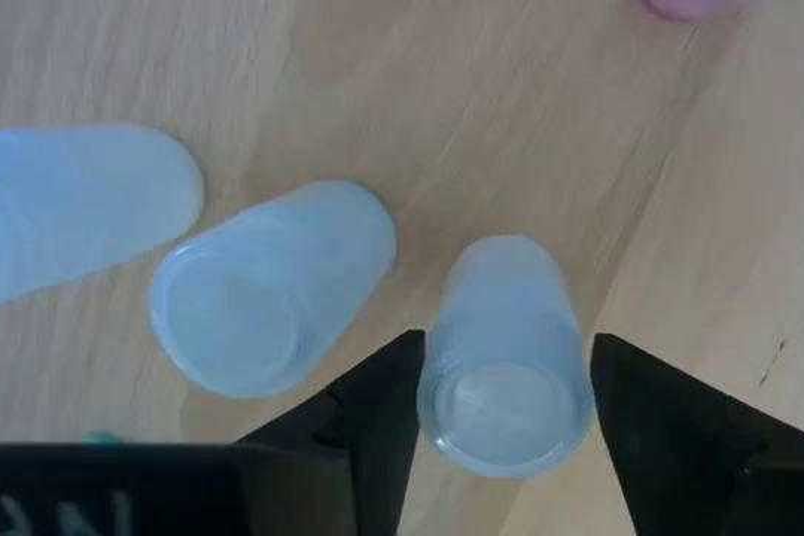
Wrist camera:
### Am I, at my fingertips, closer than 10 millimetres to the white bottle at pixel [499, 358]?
nope

